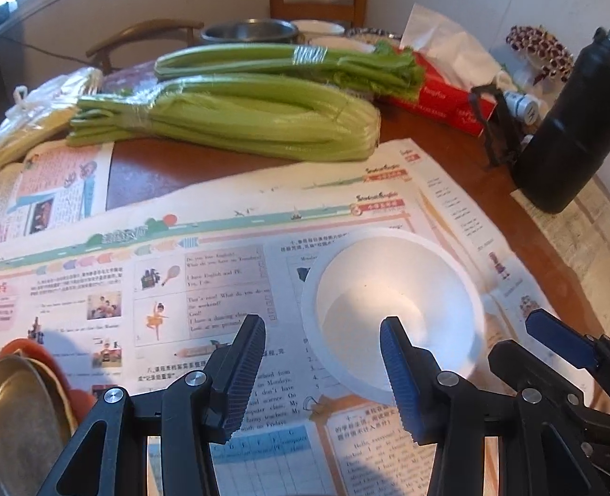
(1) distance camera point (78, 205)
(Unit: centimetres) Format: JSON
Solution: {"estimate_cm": 23.5}
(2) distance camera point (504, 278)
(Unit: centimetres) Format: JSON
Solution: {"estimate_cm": 23.1}
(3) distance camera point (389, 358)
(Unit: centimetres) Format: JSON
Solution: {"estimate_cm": 9.8}
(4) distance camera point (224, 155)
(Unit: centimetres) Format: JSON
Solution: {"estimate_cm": 28.5}
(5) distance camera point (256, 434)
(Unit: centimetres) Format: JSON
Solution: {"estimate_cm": 15.0}
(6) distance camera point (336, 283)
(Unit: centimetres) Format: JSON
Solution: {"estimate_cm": 18.9}
